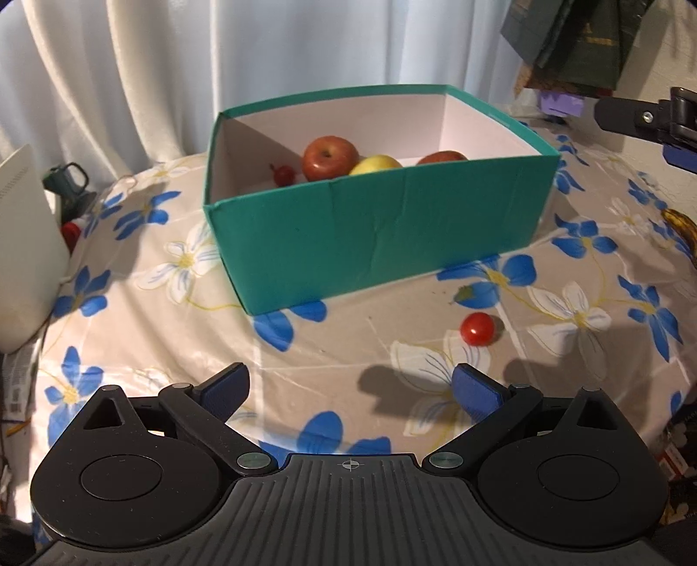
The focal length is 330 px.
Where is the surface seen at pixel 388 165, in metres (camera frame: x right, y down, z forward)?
(0.038, -0.119, 0.301)

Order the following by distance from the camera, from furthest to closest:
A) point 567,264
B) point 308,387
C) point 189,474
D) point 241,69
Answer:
point 241,69 > point 567,264 > point 308,387 > point 189,474

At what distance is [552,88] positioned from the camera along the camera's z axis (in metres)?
0.411

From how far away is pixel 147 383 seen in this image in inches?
8.24

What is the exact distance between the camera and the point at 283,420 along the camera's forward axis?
19.9 centimetres

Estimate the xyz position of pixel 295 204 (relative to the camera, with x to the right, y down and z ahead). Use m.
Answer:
(-0.032, -0.049, 0.188)

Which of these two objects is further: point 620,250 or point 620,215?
point 620,215

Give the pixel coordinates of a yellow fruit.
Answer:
[378,163]

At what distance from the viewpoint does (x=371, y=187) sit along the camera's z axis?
19.5cm

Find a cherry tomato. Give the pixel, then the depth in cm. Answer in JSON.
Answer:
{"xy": [477, 329], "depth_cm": 22.1}

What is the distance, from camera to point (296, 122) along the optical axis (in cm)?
34.0

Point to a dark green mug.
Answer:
(70, 183)

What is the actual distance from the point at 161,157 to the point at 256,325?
392 mm

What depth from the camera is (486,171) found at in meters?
0.211

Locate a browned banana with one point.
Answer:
[680,224]

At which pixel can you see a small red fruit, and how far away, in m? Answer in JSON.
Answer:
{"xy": [284, 174], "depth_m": 0.362}

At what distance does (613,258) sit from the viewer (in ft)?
0.945

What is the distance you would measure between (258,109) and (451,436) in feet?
1.184

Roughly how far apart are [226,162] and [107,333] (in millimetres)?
210

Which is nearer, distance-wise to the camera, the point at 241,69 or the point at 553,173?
the point at 553,173

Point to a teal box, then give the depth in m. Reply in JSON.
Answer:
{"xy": [384, 227], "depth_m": 0.224}

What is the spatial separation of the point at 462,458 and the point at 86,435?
8.9 cm

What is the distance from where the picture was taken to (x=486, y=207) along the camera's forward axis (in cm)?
23.9
